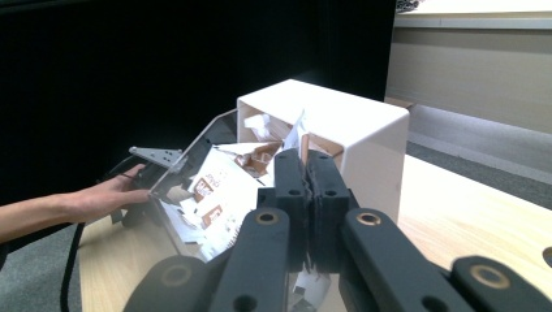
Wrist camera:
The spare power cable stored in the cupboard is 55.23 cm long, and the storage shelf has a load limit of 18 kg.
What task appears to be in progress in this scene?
A gripper appears to be handling paper and packaging scraps at the opening of a white container.
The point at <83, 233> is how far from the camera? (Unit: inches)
20.6
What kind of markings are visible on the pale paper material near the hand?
The pale material bears printed brown markings.
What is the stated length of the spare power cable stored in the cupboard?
The spare power cable is stated to be 55.23 cm long.
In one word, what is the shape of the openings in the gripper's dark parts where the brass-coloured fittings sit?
Round
